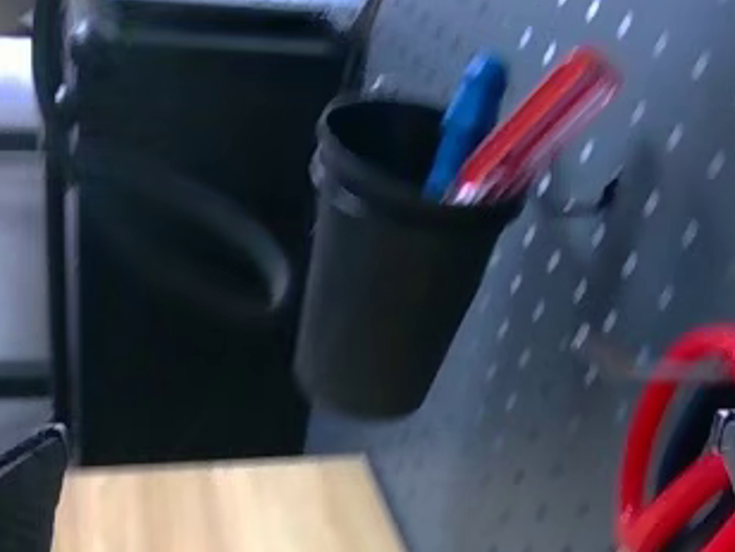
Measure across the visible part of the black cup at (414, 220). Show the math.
Real size ≈ 12.7 cm
Opposite edges: (397, 418), (424, 106)
Size in the image = √((424 − 397)² + (418 − 106)²) = 313 px
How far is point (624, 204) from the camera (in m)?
0.334
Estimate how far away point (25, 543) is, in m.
0.091
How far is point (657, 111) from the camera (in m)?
0.317
